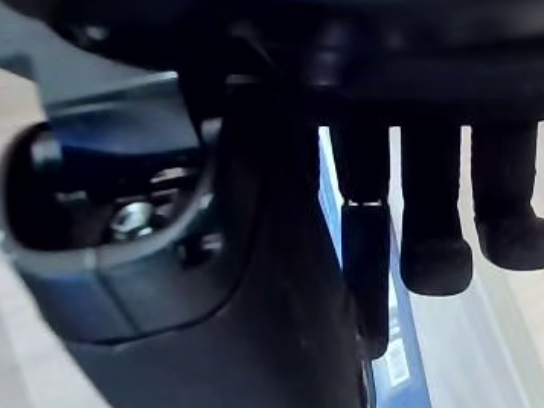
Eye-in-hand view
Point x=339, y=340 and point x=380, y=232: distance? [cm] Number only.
5.9
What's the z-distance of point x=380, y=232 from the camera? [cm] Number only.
12.5
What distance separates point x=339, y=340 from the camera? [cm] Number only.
7.0
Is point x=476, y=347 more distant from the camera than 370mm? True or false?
False.
